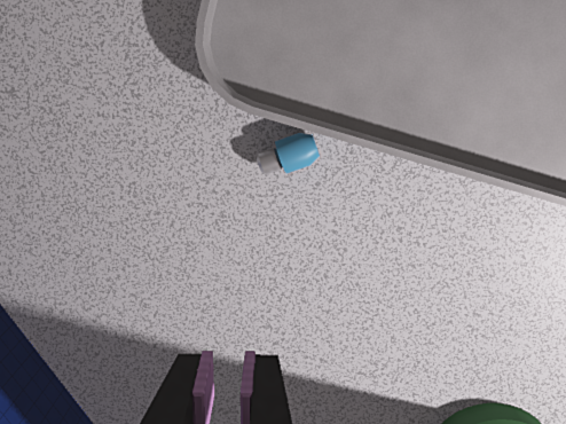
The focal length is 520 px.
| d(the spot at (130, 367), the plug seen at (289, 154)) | 197 mm |
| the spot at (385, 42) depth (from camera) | 297 mm |
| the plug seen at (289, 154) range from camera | 301 mm |
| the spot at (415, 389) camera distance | 373 mm |
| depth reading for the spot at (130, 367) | 373 mm |
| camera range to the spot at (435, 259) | 342 mm |
